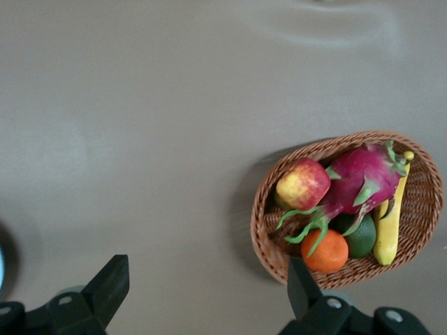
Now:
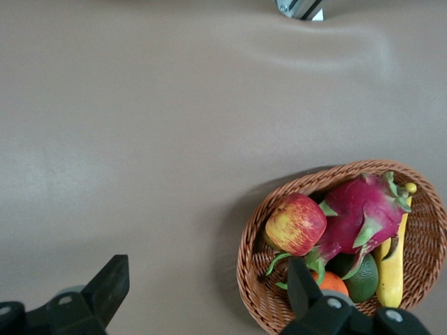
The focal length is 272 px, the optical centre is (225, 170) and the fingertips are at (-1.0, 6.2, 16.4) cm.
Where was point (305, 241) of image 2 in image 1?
[311, 197]
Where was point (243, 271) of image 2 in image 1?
[256, 225]
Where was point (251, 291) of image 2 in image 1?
[262, 243]
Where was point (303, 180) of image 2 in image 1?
[311, 147]
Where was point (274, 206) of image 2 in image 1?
[285, 170]
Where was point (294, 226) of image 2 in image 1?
[301, 184]
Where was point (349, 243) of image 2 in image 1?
[350, 203]
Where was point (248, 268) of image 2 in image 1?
[260, 223]
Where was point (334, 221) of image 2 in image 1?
[337, 184]
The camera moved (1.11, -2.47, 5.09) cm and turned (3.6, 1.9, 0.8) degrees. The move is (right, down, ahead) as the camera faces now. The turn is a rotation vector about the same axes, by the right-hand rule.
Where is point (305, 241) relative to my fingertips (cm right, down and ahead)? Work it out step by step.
Same point in image 1: (311, 197)
Lens distortion: small
Corrected for the turn = (311, 197) rotated by (-3.6, -1.9, -0.8) degrees = (302, 213)
Shift in y = 213 - 241 = -28 px
Pixels from centre = 213 - 170 = 43 px
Depth = (focal length * move down - pixels from centre * move ahead) / shift = (272 * (-2.47) - 43 * 5.09) / (-28) = (-671.84 - 218.87) / (-28) = -890.71 / (-28) = 31.8 cm
Right of the camera = (x - centre x) * depth / focal length = (305 - 225) * 31.8 / 272 = 9.4 cm
Down from the camera = (y - centre y) * depth / focal length = (241 - 170) * 31.8 / 272 = 8.3 cm
Offset = (right, down, depth) - fingertips = (9.4, 8.3, 31.8) - (-1.0, 6.2, 16.4) = (10.4, 2.1, 15.4) cm
Between the fingers? no
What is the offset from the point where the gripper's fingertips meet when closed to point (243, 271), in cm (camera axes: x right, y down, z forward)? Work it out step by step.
Same point in image 1: (256, 225)
Lens distortion: small
Corrected for the turn = (256, 225) rotated by (-3.6, -1.9, -0.8) degrees = (248, 242)
Shift in y = 242 - 271 = -29 px
Pixels from centre = 242 - 170 = 72 px
Depth = (focal length * move down - pixels from centre * move ahead) / shift = (272 * (-2.47) - 72 * 5.09) / (-29) = (-671.84 - 366.48) / (-29) = -1038.32 / (-29) = 35.8 cm
Right of the camera = (x - centre x) * depth / focal length = (243 - 225) * 35.8 / 272 = 2.4 cm
Down from the camera = (y - centre y) * depth / focal length = (271 - 170) * 35.8 / 272 = 13.3 cm
Offset = (right, down, depth) - fingertips = (2.4, 13.3, 35.8) - (-1.0, 6.2, 16.4) = (3.4, 7.1, 19.4) cm
Between the fingers? no
